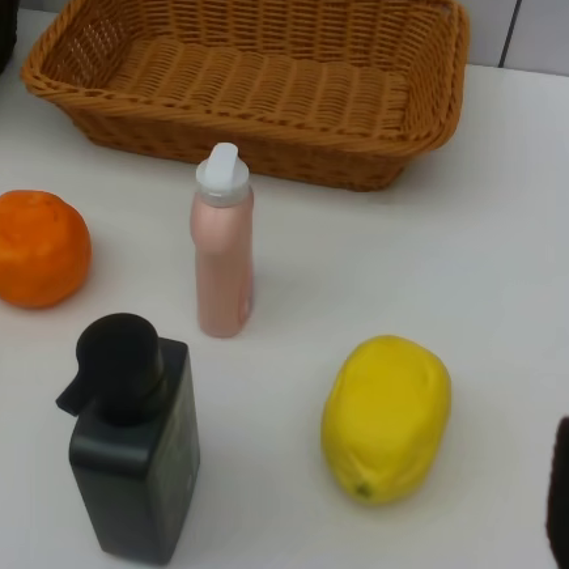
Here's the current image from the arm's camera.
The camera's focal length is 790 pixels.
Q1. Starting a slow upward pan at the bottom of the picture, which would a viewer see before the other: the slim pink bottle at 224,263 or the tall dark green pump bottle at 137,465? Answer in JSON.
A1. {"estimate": "the tall dark green pump bottle"}

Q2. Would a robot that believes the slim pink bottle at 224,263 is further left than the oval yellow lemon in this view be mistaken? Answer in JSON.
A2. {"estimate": "no"}

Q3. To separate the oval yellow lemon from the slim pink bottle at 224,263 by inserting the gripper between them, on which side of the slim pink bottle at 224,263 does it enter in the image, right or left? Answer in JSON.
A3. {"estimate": "right"}

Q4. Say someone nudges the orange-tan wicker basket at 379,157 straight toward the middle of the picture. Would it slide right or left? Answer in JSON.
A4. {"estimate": "left"}

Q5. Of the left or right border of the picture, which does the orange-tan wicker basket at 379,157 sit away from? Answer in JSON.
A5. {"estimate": "left"}

